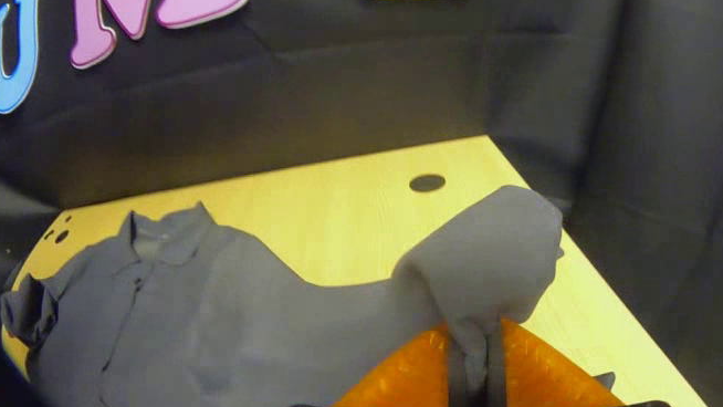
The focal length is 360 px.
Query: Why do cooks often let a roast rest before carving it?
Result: Resting helps the meat keep more of its juices when it is cut.
Query: Please compute the straight-line distance between the table near <333, 207> and the spot at pixel <683, 252>. (Unit: centimetres) Round it. Don't use digits.
Result: Fifty-two centimetres.
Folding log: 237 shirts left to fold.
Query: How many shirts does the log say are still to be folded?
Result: The log says 237 shirts are still to be folded.
Query: How far into the scene is the spot at pixel <429, 2>, counting from the camera (centimetres)? Round it. Don't use digits.
Result: Forty-one centimetres.
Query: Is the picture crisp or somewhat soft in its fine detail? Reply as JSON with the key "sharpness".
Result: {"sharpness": "somewhat soft"}
Query: Is the spot at pixel <499, 263> nearer to the camera than the spot at pixel <431, 24>, or the other way round?
Result: The spot at pixel <499, 263>.
Query: Need depth of the spot at pixel <604, 98> from the camera. (Unit: centimetres) Round it. Don't use digits.
Result: Forty-five centimetres.
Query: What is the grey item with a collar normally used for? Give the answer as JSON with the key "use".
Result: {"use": "wearing on the upper body"}
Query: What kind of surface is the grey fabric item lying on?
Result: It is lying on a pale yellow wooden tabletop.
